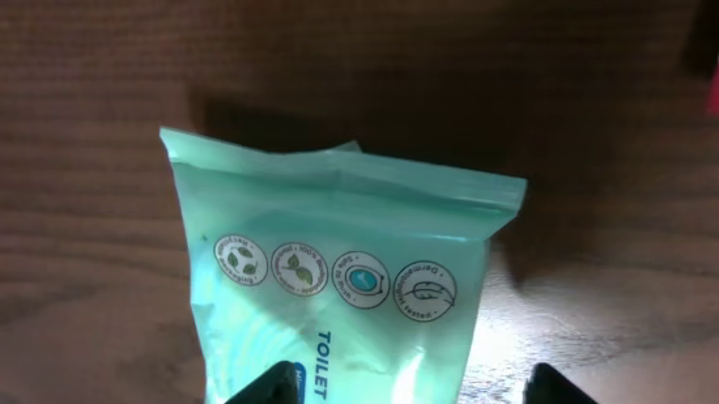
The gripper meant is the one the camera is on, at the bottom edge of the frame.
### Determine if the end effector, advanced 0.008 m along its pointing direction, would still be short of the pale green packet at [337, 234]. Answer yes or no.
Yes

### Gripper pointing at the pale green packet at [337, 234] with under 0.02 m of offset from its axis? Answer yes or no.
No

